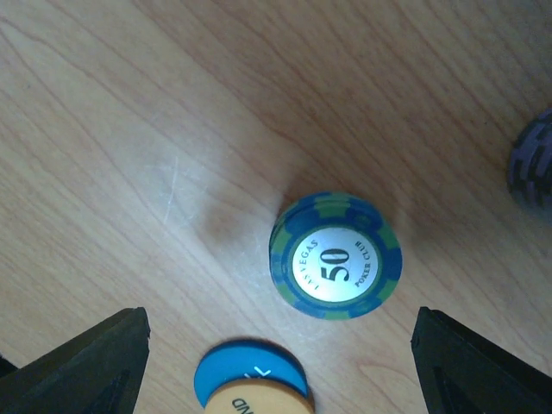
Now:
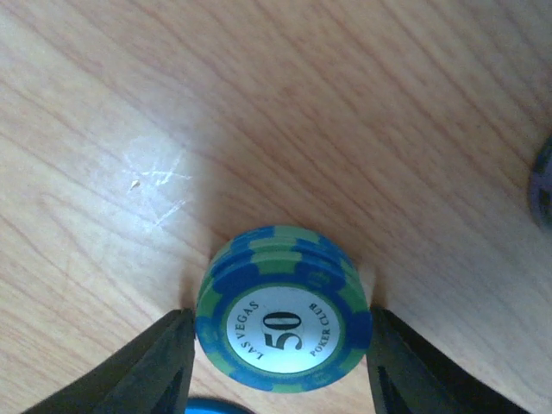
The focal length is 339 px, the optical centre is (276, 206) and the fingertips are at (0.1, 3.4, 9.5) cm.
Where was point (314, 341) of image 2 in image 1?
[358, 274]
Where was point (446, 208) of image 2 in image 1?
[460, 185]
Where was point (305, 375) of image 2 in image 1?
[350, 304]
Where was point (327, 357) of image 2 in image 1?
[368, 287]
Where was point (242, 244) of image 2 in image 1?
[307, 200]
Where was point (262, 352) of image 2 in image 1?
[318, 283]
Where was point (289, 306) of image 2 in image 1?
[340, 243]
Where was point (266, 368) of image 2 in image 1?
[320, 298]
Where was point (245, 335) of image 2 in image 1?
[306, 269]
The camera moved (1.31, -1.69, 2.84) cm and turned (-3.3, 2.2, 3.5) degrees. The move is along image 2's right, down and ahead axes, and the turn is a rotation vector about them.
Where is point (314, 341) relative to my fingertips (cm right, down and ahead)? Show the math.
Match in image 1: (358, 274)
Lens distortion: small
With the camera's turn undone = (358, 274) rotated by (3.3, -2.2, -3.5) degrees = (347, 249)
Disparity in y = 249 − 341 = -92 px
Pixels from centre = 249 − 206 = 43 px
Depth = (focal length × move down − pixels from centre × move ahead) / disparity = (339 × (-1.69) − 43 × 2.84) / (-92) = (-572.91 − 122.12) / (-92) = -695.03 / (-92) = 7.6 cm
Right of the camera = (x − centre x) × depth / focal length = (314 − 276) × 7.6 / 339 = 0.9 cm
Down from the camera = (y − centre y) × depth / focal length = (341 − 206) × 7.6 / 339 = 3.0 cm
From the fingertips = (right, down, depth) − fingertips = (0.9, 3.0, 7.6) − (0.1, 3.4, 9.5) = (0.8, -0.4, -1.9) cm
Is that point where the fingertips would close? maybe
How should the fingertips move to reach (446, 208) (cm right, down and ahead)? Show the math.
Match in image 1: (460, 185)
Lens distortion: small
With the camera's turn undone = (460, 185) rotated by (3.3, -2.2, -3.5) degrees = (442, 155)
Disparity in y = 155 − 208 = -53 px
Pixels from centre = 155 − 206 = -51 px
Depth = (focal length × move down − pixels from centre × move ahead) / disparity = (339 × (-1.69) − (-51) × 2.84) / (-53) = (-572.91 − (-144.84)) / (-53) = -428.07 / (-53) = 8.1 cm
Right of the camera = (x − centre x) × depth / focal length = (446 − 276) × 8.1 / 339 = 4.1 cm
Down from the camera = (y − centre y) × depth / focal length = (208 − 206) × 8.1 / 339 = 0.0 cm
From the fingertips = (right, down, depth) − fingertips = (4.1, 0.0, 8.1) − (0.1, 3.4, 9.5) = (4.0, -3.4, -1.4) cm
Is that point where the fingertips would close? no
